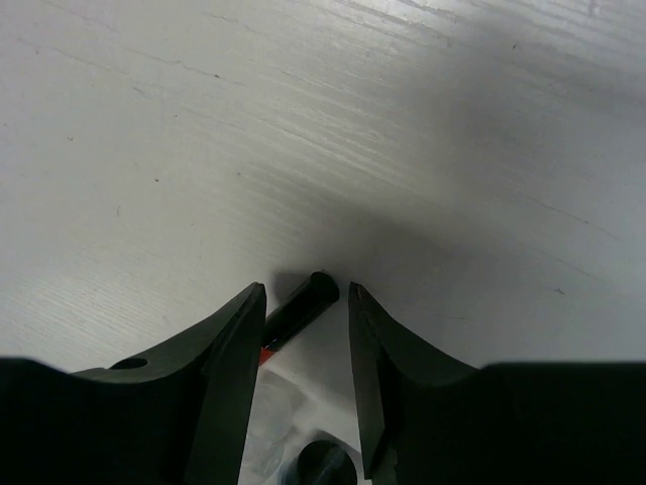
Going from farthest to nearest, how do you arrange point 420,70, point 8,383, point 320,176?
point 320,176 → point 420,70 → point 8,383

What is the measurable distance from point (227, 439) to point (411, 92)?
10.3 centimetres

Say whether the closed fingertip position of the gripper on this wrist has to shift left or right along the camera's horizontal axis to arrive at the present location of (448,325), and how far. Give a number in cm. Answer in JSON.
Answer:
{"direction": "right", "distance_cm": 5.2}

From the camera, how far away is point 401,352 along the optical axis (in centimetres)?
8.4

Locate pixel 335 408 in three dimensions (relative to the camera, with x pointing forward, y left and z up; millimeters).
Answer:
(180, -6, -73)

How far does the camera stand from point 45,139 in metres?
0.161

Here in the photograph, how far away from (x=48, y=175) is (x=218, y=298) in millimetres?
91

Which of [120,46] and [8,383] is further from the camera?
[120,46]

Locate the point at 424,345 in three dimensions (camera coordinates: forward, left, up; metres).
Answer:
(0.090, -0.023, -0.022)

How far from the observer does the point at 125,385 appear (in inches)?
1.77

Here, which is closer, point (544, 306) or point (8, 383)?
point (8, 383)

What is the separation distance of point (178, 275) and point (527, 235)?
0.450ft

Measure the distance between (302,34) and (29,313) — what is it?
216mm

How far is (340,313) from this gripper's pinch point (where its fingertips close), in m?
0.017

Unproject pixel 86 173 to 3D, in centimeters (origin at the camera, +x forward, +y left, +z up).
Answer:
(16.3, 9.9, 3.1)

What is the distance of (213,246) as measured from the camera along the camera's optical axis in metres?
0.159

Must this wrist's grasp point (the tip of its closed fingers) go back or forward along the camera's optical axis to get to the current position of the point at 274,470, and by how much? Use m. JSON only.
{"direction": "forward", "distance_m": 0.033}

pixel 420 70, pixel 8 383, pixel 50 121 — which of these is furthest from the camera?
pixel 50 121

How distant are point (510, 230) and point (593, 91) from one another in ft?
0.140

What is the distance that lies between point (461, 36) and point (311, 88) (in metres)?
0.044

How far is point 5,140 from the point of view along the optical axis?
16.8 cm

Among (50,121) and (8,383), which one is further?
(50,121)

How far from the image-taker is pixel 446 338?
146mm

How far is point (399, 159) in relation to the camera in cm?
12.3

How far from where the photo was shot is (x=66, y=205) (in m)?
0.174

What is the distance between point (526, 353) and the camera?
139 millimetres

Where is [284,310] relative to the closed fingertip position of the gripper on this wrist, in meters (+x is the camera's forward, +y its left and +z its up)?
(0.006, 0.009, -0.008)
